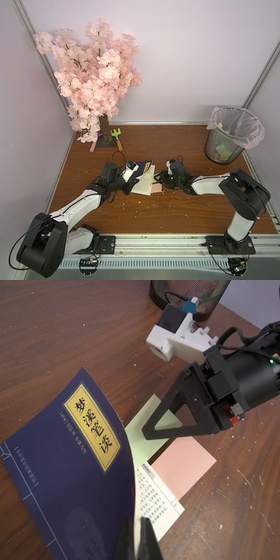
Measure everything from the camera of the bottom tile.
Q1. Guess how far the book at (63, 469) is from the lens. Spell it out.
A1. sixteen centimetres

Q2. Assess if the spot at pixel (9, 462) is at a larger distance from the camera than the pink sticky note at (183, 463).
A2. no

Q3. What's the distance from my viewpoint to the spot at pixel (34, 345)? Spell it out.
A3. twenty-five centimetres

Q4. what is distance of the spot at pixel (269, 388) to the camera
Spell it out.
A4. fifteen centimetres

Q5. 8.5 centimetres — is the green sticky note at (139, 446) closer than that to the camera?
A5. no

Q6. Need depth of the spot at pixel (235, 522) from the camera. Spell it out.
A6. nineteen centimetres

Q7. Find the distance between the spot at pixel (208, 489) and the camera. Spell it out.
A7. twenty centimetres

